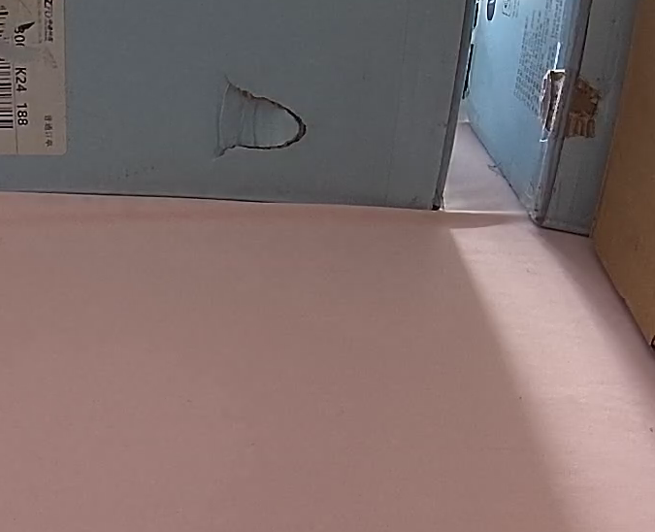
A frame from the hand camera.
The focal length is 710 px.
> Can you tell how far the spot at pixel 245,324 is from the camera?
23.5 centimetres.
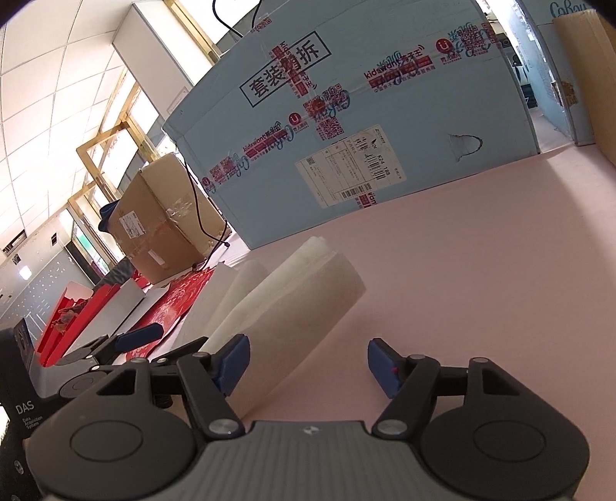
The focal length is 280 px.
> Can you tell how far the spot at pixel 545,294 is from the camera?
12.3 centimetres.
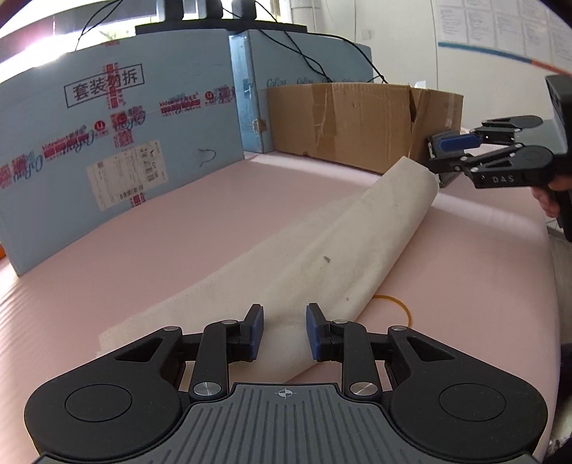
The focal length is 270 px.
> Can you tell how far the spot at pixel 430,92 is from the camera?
27.2 centimetres.
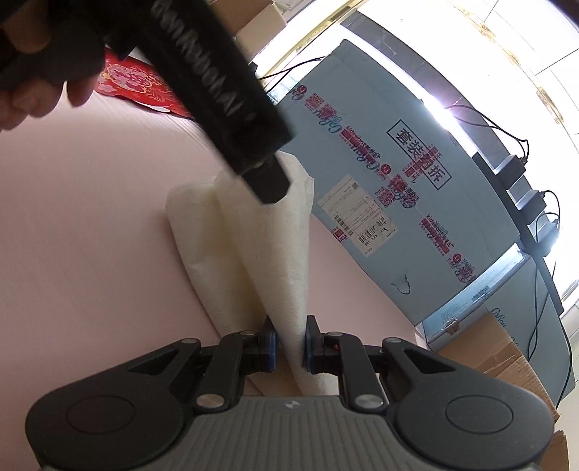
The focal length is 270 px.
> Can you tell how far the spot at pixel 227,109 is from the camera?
5.4 centimetres.
